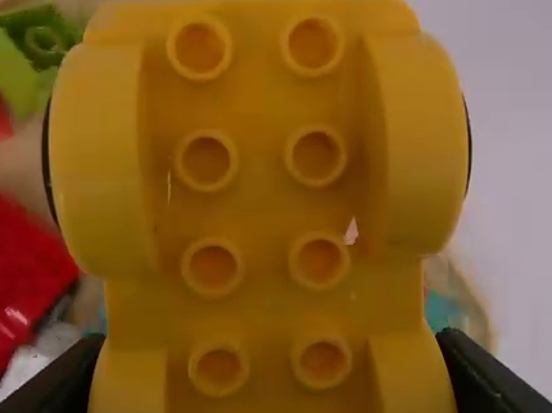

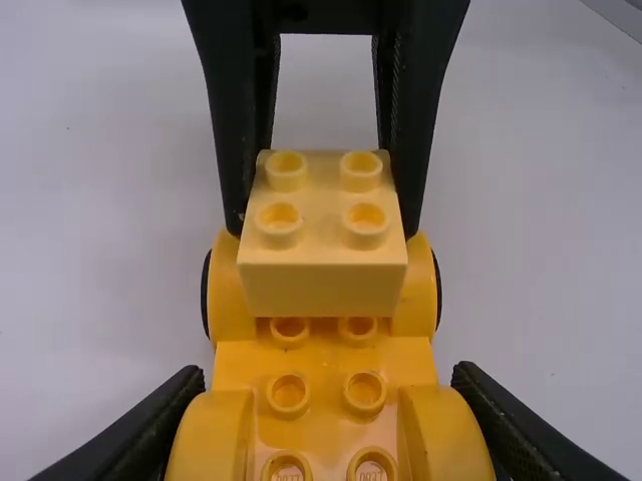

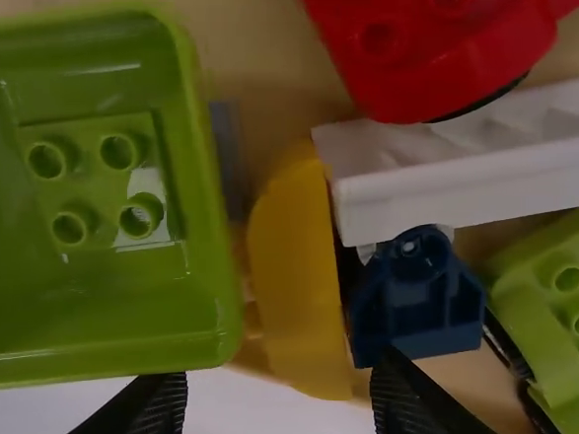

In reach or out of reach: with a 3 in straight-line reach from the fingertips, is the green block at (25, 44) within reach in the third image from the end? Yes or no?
no
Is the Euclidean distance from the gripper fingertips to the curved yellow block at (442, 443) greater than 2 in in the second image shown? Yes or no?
no
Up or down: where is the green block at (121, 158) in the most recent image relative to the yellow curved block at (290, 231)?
up
